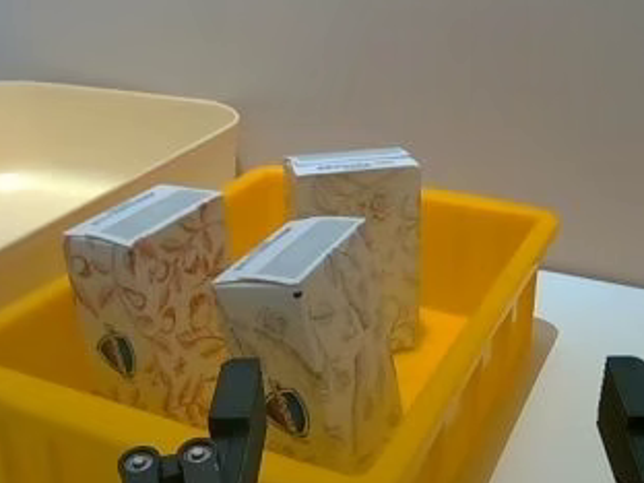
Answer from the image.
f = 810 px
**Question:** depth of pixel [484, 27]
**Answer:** 48.2 cm

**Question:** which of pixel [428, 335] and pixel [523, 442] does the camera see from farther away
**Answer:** pixel [428, 335]

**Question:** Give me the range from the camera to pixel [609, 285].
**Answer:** 49.7 cm

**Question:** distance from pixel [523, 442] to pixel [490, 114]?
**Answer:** 22.1 cm

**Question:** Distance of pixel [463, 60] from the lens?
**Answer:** 49.6 cm

